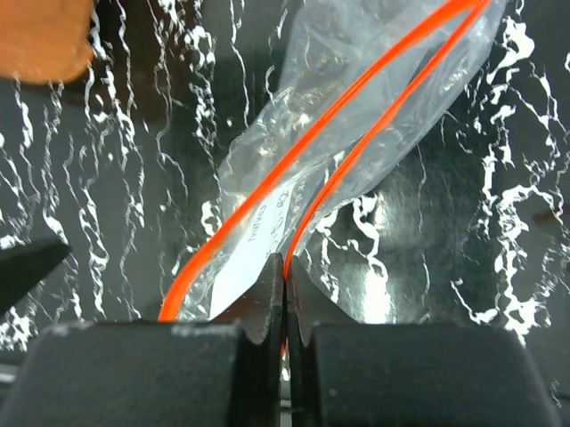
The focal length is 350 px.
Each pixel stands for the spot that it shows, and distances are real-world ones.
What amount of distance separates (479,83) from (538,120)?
6.3 centimetres

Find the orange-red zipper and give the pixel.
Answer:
(329,183)

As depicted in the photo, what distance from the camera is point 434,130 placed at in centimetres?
33.8

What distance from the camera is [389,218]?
355mm

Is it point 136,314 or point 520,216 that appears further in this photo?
point 136,314

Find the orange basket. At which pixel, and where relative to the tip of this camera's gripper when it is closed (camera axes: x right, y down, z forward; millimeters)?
[44, 36], offset (-237, -197, 189)

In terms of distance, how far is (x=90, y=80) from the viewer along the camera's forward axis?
0.41 metres

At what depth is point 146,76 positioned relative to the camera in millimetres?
395

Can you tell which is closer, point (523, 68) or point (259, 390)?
point (259, 390)

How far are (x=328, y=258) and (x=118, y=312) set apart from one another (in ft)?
0.90

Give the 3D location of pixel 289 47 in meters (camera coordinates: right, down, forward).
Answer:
(0.001, -0.175, 0.358)

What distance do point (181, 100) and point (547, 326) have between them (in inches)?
17.44

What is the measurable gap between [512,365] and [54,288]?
21.16 inches

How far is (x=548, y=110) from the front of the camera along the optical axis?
316 mm

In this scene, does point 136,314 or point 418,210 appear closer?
point 418,210

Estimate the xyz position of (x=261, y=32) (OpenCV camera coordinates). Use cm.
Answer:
(-2.8, -19.4, 36.3)

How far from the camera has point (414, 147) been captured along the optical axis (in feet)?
1.13

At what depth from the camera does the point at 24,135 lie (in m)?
0.44

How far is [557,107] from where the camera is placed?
314 mm
